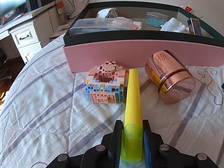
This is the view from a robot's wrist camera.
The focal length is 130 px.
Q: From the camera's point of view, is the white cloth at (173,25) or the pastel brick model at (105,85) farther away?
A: the white cloth
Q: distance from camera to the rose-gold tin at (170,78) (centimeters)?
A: 12 cm
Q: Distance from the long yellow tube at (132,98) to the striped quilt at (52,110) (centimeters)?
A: 10 cm
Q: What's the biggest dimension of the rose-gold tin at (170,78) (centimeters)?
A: 7 cm
